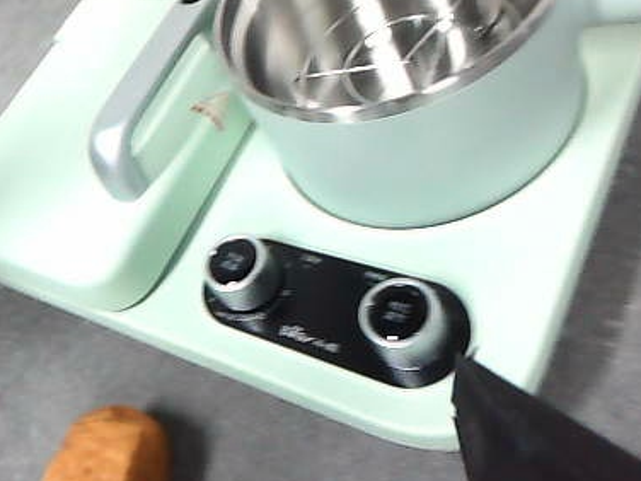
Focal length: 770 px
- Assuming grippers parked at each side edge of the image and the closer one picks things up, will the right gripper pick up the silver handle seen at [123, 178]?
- No.
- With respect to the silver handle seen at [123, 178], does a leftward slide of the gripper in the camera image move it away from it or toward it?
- Toward it.
